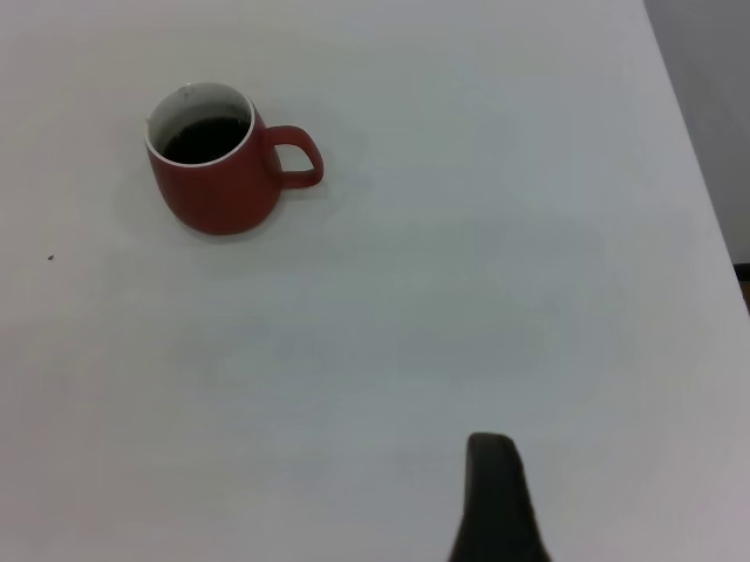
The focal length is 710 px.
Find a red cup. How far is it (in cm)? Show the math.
Location: (220, 171)
Endpoints: (162, 195), (265, 124)
Apparent span = √((265 - 162)² + (195 - 124)²) = 125 px
Actual span ≈ 9.3 cm
Distance = focal length · actual span / apparent span = 710 · 9.3 / 125 = 52.8 cm
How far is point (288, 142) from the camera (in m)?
0.538
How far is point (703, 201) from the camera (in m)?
0.582
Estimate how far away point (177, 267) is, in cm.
56.3
